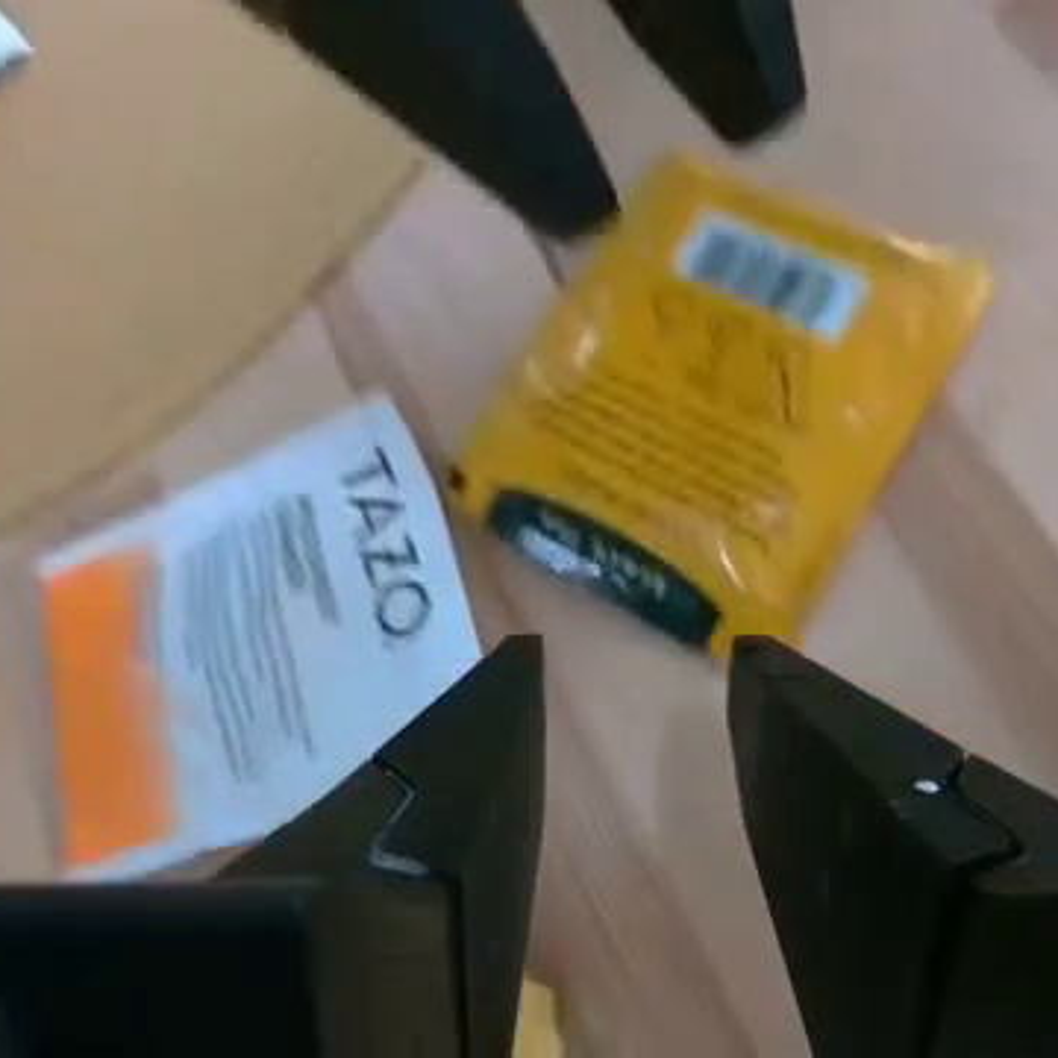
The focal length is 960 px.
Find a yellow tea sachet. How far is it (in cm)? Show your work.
Position in the image: (733, 427)
Edge pixels: (602, 593), (822, 207)
Apparent size = sqrt((822 - 602)**2 + (593 - 207)**2) = 444 px
Real size ~ 7.4 cm
Distance = focal length * real size / apparent size = 960 * 7.4 / 444 = 16.0 cm
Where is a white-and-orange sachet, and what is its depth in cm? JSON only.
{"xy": [245, 662], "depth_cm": 16.6}
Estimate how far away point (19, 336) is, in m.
0.207
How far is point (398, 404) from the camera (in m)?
0.176
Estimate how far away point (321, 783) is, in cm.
15.7
